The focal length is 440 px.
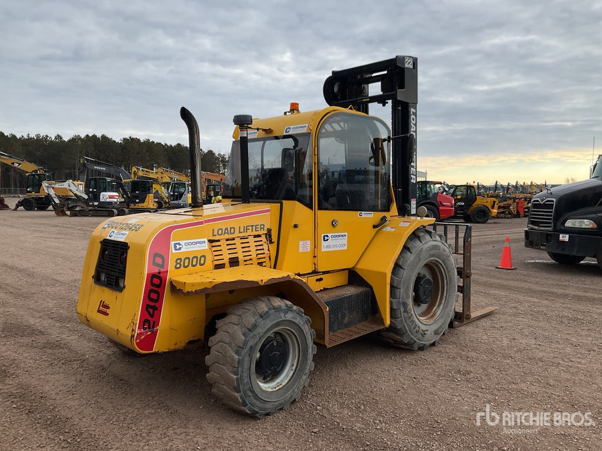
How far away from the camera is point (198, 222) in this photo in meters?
3.64

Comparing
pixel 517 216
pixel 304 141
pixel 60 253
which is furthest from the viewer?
pixel 517 216

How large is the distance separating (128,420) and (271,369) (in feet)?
3.86

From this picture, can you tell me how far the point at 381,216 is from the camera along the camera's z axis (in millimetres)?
5023

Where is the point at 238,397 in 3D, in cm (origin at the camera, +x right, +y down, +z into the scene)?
(-46, 127, 327)

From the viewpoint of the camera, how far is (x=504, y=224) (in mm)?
23766

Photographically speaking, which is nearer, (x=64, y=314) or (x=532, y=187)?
(x=64, y=314)

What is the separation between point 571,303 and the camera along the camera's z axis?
22.8ft

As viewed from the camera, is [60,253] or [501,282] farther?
[60,253]

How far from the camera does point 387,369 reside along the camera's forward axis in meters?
4.43

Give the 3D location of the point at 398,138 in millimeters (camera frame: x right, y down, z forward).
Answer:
(1197, -1067, 5426)

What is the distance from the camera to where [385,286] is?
460 centimetres

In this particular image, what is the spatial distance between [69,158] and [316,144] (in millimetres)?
74925

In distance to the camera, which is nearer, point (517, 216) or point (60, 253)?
point (60, 253)

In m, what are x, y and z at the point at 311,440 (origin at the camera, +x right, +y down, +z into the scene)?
(0.08, 1.56, 3.19)

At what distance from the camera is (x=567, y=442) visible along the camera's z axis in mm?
3168

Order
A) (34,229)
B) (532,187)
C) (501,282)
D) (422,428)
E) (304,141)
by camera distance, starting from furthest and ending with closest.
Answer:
(532,187) > (34,229) > (501,282) > (304,141) > (422,428)

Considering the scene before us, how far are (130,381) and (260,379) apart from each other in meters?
1.43

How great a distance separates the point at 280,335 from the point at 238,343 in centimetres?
52

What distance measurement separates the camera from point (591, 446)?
3109 mm

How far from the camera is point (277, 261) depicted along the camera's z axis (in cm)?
416

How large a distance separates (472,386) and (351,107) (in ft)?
9.93

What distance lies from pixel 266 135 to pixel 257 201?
0.69 m
